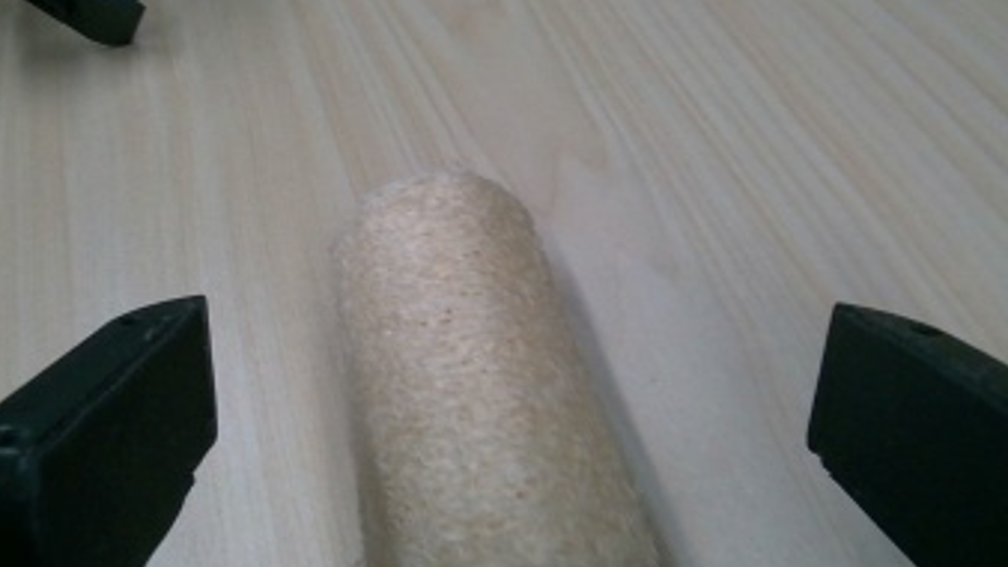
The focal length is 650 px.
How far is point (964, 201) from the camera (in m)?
0.171
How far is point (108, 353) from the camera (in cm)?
7.1
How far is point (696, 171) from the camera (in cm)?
18.2
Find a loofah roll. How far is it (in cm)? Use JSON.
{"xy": [505, 526], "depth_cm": 9.5}
